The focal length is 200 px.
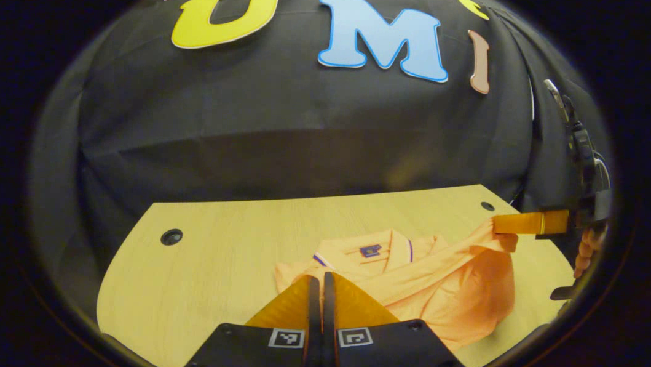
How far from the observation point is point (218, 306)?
0.658ft

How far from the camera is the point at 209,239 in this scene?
334mm

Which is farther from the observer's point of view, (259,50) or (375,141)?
(375,141)

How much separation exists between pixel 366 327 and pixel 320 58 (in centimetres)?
50.3

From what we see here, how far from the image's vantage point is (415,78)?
41.2cm

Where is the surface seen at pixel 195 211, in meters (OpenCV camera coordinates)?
(-0.326, 0.078, 0.410)

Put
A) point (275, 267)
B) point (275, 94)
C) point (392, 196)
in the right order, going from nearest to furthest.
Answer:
1. point (275, 267)
2. point (275, 94)
3. point (392, 196)

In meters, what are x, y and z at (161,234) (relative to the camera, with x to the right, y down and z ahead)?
(-0.367, 0.129, 0.314)

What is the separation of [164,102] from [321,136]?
43.9cm

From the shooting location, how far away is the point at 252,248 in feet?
1.079

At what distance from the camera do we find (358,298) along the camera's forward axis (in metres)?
0.097

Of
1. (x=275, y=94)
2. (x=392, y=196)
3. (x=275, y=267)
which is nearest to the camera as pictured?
(x=275, y=267)

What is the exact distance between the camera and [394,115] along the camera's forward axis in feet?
1.492

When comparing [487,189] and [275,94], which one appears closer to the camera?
[275,94]

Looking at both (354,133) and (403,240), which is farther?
(354,133)

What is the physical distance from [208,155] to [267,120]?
185 mm

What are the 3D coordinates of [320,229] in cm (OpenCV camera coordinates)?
(-1.0, 10.7, 39.3)

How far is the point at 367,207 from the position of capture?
469 millimetres

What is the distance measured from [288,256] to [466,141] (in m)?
0.645

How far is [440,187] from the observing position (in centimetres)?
59.1

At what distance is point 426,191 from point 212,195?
2.067 ft

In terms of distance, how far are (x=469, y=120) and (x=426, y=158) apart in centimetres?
23.0

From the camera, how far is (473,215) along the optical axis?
427 mm
